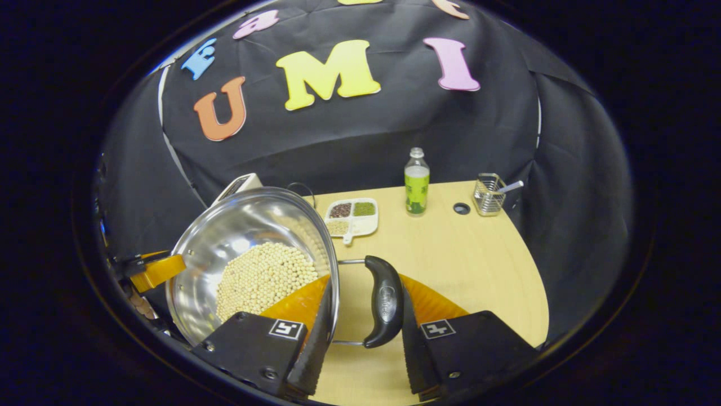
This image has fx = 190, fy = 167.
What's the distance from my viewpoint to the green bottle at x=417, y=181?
41.7 cm
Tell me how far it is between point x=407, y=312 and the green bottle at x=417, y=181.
37.6 cm
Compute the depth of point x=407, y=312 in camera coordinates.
8.4 cm
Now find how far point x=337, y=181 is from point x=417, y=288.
67.2 cm
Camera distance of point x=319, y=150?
65.0 cm
